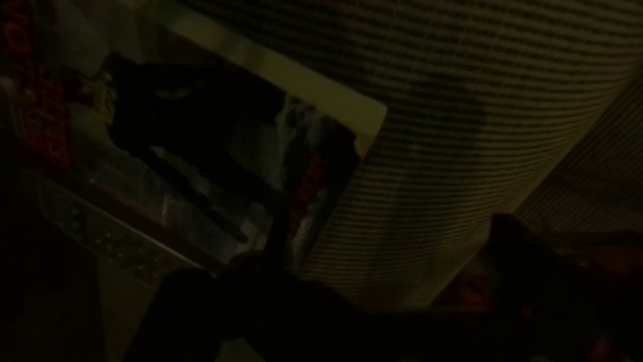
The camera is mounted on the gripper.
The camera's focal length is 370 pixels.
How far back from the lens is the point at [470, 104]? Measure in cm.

Depth: 15.9 centimetres.

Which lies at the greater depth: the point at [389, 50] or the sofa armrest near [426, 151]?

The sofa armrest near [426, 151], it's more distant.

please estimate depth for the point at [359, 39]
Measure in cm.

It's about 14.5 centimetres away.

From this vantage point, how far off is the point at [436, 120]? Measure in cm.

Somewhere near 16.2 centimetres.

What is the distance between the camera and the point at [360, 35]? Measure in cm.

Somewhere near 14.4 centimetres.

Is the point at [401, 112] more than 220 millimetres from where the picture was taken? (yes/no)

No

